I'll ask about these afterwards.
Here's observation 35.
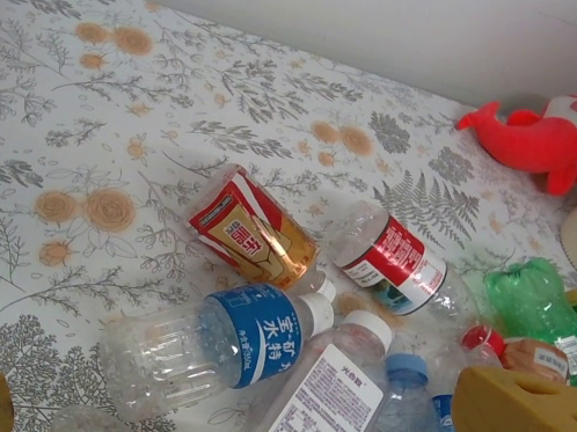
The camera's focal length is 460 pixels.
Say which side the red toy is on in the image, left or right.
right
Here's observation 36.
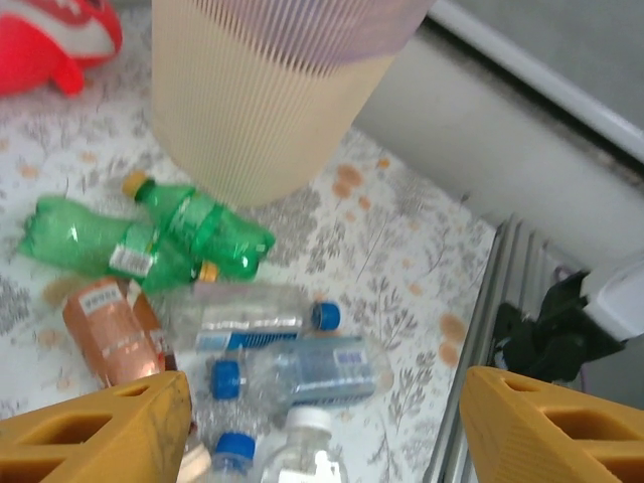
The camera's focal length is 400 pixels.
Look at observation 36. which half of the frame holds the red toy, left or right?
left
